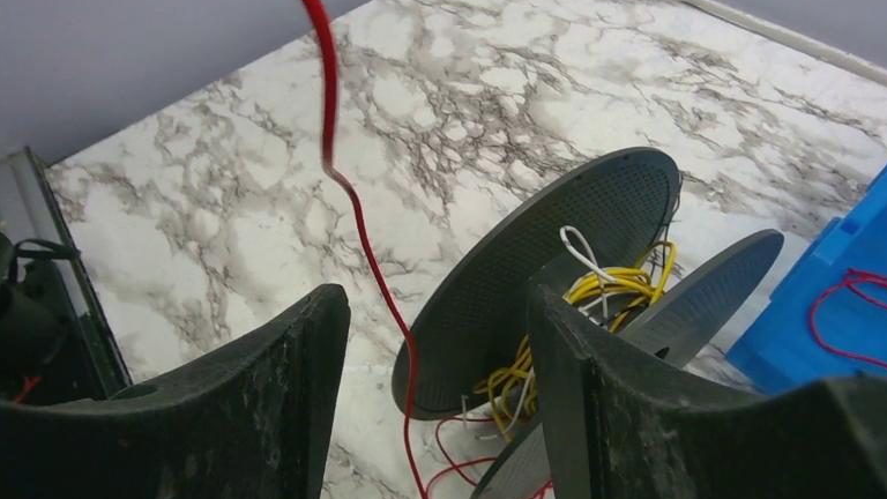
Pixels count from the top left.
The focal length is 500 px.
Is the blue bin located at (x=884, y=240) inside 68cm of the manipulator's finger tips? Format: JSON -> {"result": true}
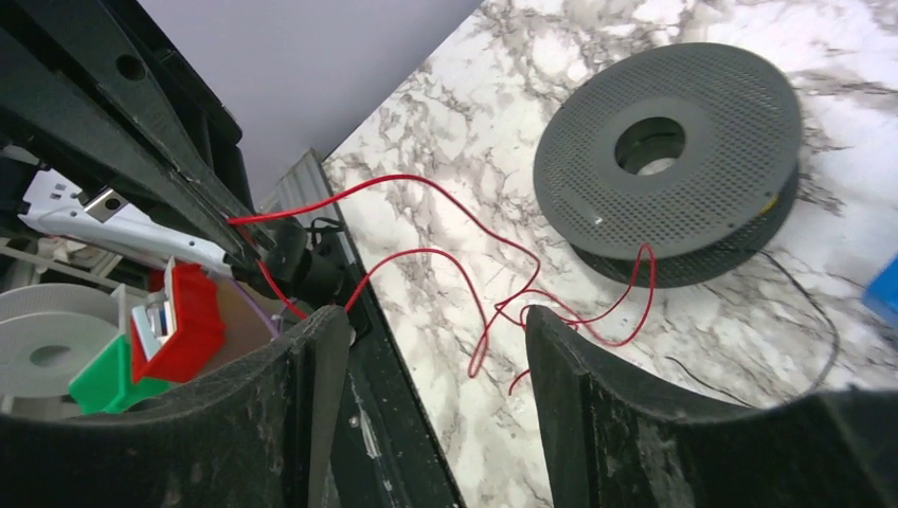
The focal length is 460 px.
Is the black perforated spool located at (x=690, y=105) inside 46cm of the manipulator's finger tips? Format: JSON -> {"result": true}
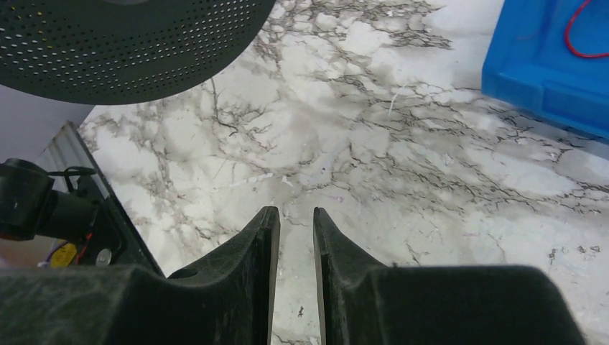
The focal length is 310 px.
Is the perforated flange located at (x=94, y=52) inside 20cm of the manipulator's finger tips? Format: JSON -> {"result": true}
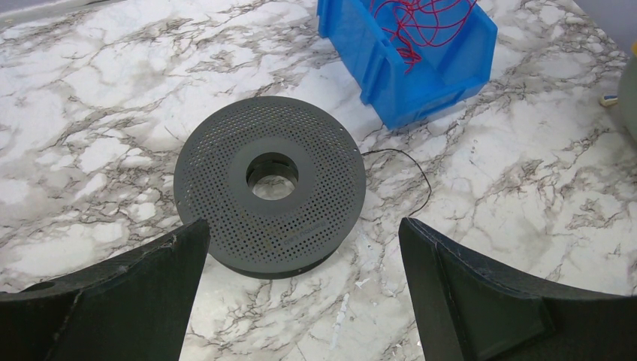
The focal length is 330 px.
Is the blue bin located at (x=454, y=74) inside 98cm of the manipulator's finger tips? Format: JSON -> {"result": true}
